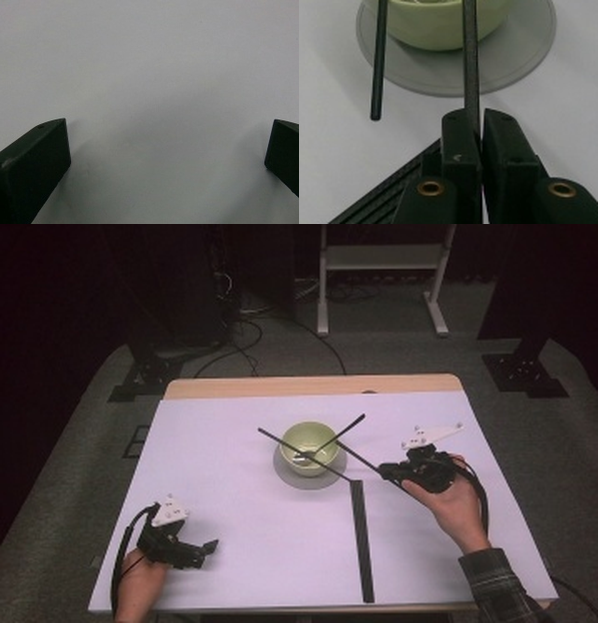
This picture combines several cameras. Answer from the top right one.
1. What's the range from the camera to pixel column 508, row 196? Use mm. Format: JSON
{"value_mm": 74}
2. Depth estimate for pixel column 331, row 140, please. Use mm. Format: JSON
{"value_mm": 214}
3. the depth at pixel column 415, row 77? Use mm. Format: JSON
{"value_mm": 233}
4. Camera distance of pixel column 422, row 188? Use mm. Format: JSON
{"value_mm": 71}
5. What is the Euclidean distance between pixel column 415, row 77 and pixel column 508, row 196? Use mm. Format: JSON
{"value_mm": 169}
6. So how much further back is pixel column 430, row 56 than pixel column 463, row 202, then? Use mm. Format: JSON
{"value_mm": 165}
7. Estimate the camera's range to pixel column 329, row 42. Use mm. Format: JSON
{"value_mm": 258}
